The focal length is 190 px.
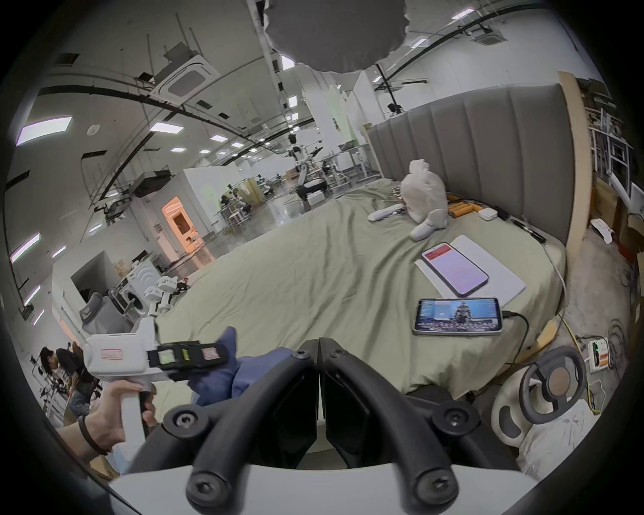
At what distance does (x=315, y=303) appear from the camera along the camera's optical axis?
0.443 m

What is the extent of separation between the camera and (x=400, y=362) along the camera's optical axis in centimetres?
24.3

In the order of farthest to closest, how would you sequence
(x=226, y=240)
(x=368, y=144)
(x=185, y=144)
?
(x=185, y=144) > (x=226, y=240) > (x=368, y=144)

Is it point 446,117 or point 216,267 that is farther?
point 216,267

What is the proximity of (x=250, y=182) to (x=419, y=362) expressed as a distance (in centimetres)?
737.5

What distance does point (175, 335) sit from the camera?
22.61 inches

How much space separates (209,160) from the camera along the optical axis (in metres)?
6.181

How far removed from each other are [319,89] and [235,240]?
5.170 metres

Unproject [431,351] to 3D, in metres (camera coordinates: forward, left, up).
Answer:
(0.233, -0.164, -0.140)

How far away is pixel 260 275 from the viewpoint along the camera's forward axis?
708 mm

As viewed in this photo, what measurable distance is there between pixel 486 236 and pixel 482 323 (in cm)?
26.0

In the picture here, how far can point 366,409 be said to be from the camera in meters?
0.055

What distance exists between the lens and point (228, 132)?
19.300ft

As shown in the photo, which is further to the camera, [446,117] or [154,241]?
[154,241]

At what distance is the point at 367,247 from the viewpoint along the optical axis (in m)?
0.551

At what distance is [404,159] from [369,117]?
261.4cm

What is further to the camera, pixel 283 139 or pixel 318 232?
pixel 283 139

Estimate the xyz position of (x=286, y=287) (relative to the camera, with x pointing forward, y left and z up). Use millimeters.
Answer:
(552, 104, -87)

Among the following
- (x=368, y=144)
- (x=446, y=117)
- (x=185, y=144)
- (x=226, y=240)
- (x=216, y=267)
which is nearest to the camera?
(x=446, y=117)

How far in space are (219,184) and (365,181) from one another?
231.94 inches

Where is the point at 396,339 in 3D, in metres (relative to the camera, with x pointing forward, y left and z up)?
(0.278, -0.122, -0.133)

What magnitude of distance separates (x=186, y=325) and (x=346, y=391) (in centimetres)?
80.4

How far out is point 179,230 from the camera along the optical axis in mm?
6238
